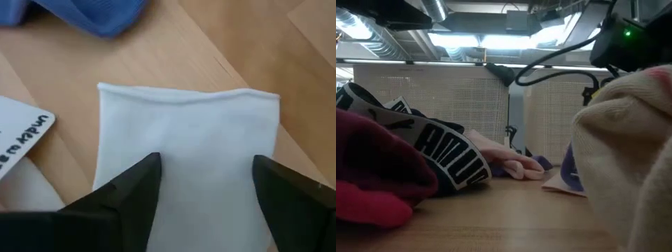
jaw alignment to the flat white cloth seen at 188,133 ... Left: 0.010 metres, up: 0.011 metres.
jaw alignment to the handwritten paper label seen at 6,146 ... Left: 0.092 metres, up: 0.011 metres.
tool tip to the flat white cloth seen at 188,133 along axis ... 0.012 metres.
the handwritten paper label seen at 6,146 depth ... 0.101 metres.
